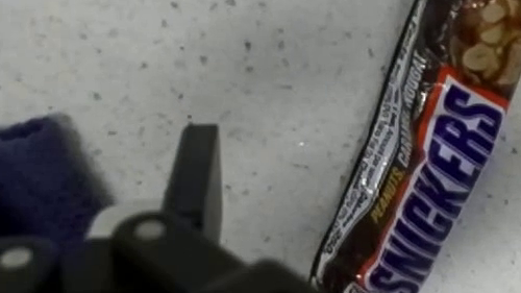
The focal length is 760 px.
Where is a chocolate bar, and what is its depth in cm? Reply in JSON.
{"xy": [467, 38], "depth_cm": 19.2}
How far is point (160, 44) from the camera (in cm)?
21.7
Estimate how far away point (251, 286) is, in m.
0.095
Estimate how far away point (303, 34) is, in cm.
21.9
